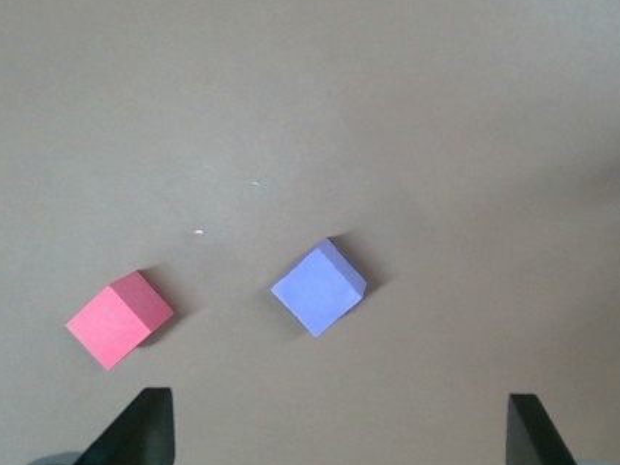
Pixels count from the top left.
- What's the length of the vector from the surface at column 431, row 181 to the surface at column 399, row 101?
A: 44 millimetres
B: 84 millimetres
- B: 84 millimetres
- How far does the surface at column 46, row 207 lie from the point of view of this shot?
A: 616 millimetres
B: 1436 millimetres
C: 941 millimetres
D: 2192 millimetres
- A: 616 millimetres
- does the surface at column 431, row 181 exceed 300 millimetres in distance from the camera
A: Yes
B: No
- A: Yes
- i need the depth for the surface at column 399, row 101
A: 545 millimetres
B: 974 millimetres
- A: 545 millimetres
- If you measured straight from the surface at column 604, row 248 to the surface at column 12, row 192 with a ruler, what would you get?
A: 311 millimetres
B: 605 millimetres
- B: 605 millimetres
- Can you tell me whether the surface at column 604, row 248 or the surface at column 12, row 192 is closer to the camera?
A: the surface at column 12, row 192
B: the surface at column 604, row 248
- B: the surface at column 604, row 248
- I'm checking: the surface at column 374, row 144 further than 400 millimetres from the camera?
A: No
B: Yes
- B: Yes
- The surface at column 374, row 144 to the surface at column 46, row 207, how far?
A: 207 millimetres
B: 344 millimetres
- B: 344 millimetres
